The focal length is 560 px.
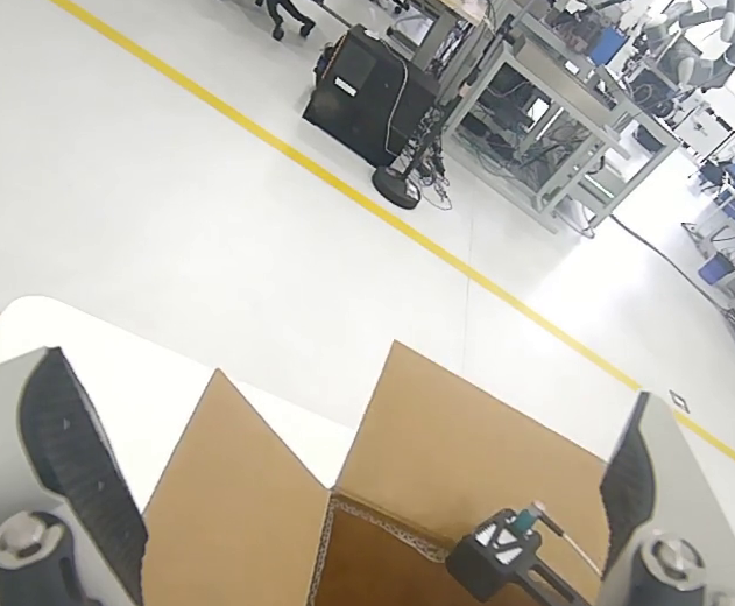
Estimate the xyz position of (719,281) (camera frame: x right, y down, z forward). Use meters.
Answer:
(3.222, -0.204, 5.041)

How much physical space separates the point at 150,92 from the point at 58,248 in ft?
3.145

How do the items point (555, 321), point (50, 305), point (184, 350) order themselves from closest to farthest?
point (50, 305) < point (184, 350) < point (555, 321)

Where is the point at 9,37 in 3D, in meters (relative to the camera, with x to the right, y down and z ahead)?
(-1.161, -0.859, 1.866)

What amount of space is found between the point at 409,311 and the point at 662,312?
2576 millimetres

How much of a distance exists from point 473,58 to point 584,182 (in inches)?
56.26

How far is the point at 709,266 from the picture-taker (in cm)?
513.6

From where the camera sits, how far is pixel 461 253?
2655mm

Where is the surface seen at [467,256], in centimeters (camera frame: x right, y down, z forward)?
(47.4, -21.5, 268.1)

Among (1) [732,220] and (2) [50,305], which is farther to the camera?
(1) [732,220]

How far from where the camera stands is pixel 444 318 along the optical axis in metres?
2.182

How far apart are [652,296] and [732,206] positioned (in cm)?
257.2

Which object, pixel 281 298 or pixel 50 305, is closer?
pixel 50 305

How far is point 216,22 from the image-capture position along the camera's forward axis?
286.8cm

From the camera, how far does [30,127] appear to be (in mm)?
1631

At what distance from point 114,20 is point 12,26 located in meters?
0.489

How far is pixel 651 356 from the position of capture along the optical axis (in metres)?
3.144

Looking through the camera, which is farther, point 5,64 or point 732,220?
point 732,220

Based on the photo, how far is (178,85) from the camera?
7.381 feet

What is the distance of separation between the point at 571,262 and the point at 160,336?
275.2 centimetres

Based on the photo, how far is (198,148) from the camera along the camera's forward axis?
2.038 meters

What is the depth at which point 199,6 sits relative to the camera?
2.889m

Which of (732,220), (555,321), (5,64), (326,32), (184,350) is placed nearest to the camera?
(184,350)
